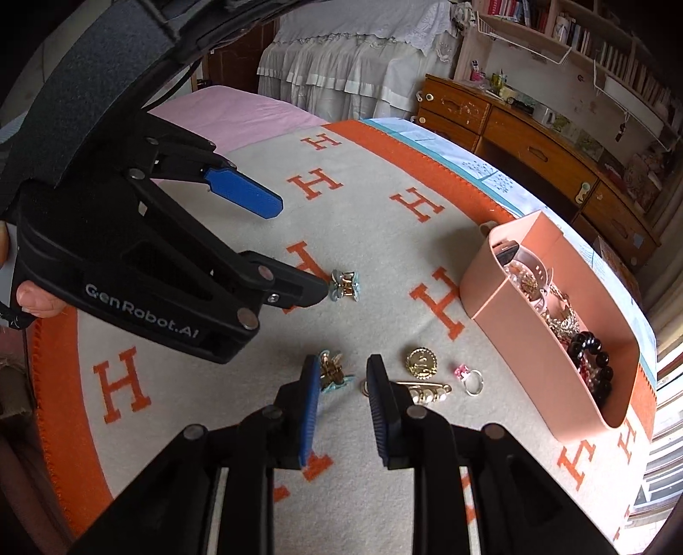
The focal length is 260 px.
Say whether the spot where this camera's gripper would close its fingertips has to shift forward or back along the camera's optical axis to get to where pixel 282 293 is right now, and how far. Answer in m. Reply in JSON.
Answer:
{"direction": "back", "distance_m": 0.023}

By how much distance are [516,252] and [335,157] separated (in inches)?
9.00

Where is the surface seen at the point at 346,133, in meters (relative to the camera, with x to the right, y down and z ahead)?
(0.006, -0.240, 0.339)

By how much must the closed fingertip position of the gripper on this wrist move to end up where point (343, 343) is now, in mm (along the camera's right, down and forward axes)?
(0, -8, 23)

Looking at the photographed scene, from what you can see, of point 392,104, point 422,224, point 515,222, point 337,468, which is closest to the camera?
point 337,468

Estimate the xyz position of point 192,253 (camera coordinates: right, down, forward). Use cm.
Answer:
(-4.9, -1.3, 7.4)

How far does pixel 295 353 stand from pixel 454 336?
102 mm

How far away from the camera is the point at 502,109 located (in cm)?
66.2

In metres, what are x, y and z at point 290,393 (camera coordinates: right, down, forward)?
(-0.020, 0.037, 0.092)

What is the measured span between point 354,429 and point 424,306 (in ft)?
0.306

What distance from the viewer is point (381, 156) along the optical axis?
0.300 meters

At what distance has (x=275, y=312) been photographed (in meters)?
0.159

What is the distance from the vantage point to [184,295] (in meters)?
0.058

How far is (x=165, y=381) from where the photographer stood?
4.90 inches

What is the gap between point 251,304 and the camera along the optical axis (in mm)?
90

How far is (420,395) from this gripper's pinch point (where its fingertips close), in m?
0.046

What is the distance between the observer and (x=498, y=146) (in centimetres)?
77.2

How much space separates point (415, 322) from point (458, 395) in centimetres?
5.5

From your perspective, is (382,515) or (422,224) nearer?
(382,515)

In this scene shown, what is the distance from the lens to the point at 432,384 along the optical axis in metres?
0.139

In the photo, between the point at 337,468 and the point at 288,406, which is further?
the point at 337,468

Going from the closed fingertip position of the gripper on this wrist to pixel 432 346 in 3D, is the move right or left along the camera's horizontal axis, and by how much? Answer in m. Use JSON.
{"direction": "right", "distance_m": 0.055}

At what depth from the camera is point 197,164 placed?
0.113m

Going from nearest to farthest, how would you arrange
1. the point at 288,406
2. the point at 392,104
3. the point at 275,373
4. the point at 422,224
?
1. the point at 288,406
2. the point at 275,373
3. the point at 422,224
4. the point at 392,104

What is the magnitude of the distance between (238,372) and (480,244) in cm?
22.4

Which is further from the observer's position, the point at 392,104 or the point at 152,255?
the point at 392,104

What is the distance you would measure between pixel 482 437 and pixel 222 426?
0.123 m
